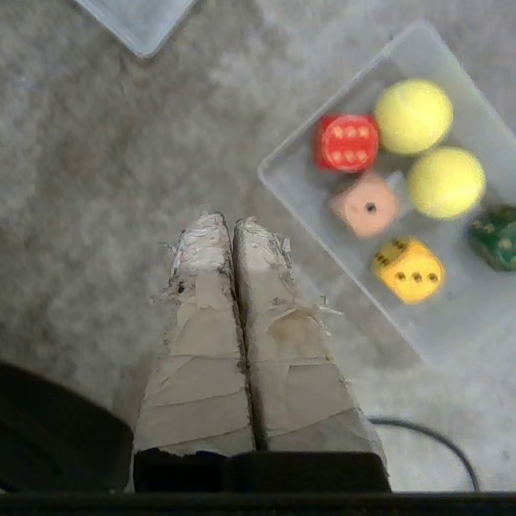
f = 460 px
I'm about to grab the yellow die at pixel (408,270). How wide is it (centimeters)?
6.5 cm

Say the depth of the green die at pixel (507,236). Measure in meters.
It's roughly 0.416 m from the lens.

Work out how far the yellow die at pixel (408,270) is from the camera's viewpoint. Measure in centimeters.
I'd estimate 42.6 cm.

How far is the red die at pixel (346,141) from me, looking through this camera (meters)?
I'd say 0.401 m.

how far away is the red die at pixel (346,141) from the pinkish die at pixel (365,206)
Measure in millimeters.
61 mm or so.

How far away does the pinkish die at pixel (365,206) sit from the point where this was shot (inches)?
Its depth is about 16.3 in.

